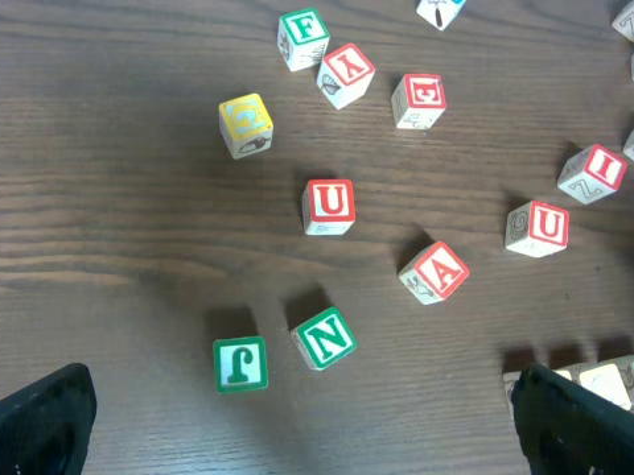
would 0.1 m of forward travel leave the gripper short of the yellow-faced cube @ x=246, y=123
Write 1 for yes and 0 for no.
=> 1
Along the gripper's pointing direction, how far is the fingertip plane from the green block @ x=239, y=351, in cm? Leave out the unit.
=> 13
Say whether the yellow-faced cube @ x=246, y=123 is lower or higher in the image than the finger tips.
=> higher
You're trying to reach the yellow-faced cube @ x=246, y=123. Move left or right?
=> left
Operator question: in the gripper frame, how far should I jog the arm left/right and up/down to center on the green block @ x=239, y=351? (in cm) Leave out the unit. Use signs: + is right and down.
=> -4, 10
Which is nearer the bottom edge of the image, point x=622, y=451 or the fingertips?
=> point x=622, y=451
